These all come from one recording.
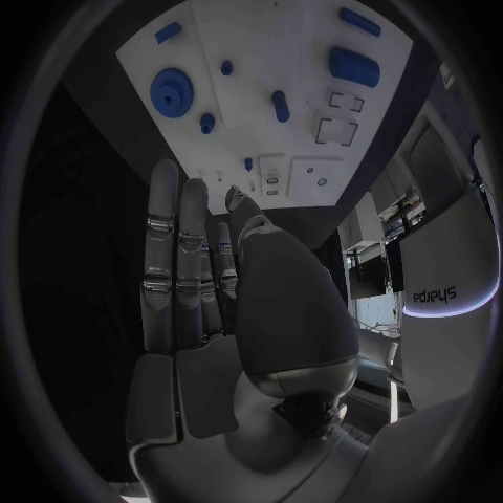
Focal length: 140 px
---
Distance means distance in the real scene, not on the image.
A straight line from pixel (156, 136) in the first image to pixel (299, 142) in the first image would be 10.2 in long.
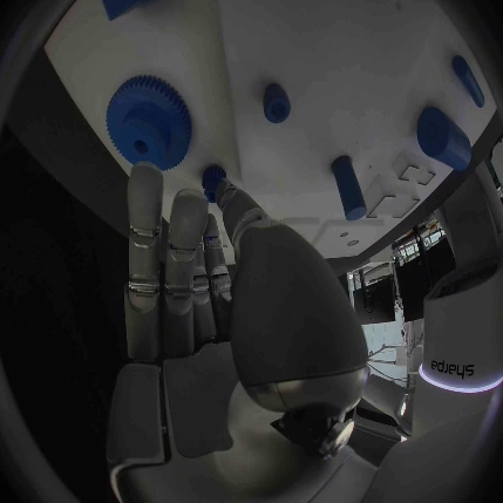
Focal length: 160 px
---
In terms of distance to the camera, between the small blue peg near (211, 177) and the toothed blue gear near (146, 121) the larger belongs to the small blue peg.
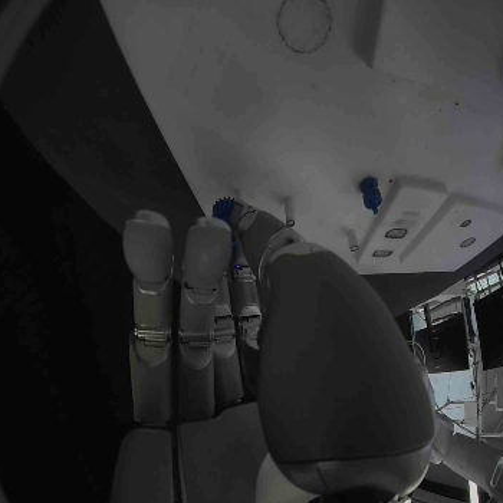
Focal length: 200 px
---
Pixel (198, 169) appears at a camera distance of 5.2 in.
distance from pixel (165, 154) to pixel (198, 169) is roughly 1.0 in
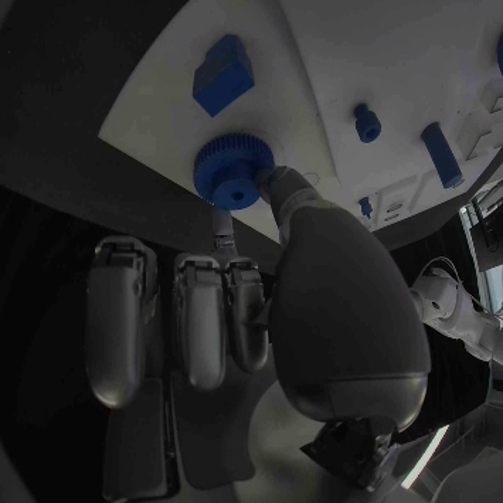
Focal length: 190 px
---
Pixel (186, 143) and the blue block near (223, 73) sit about 2.6 in from each other.
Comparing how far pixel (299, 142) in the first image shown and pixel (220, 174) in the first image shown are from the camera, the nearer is pixel (299, 142) in the first image shown.
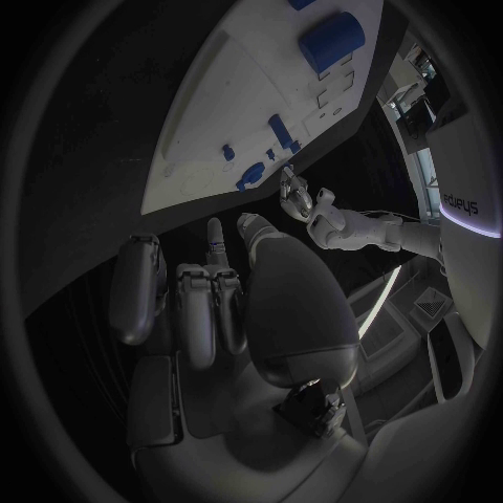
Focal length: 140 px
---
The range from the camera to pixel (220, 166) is 8.7 in.
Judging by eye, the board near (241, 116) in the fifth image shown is 5.0 in from the camera.
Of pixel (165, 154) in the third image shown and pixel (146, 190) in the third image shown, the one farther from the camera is pixel (146, 190) in the third image shown.
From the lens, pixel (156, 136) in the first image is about 7.4 in away.
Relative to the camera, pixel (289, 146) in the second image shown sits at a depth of 3.9 in.
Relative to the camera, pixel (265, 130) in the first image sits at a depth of 7.8 in.
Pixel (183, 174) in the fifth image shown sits 7.0 in from the camera.
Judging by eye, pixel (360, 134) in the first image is 6.7 in from the camera.
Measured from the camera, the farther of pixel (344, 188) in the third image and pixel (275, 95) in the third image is pixel (344, 188) in the third image.
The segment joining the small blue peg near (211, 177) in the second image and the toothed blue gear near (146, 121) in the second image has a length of 2.5 in.
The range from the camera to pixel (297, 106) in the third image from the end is 3.7 in.
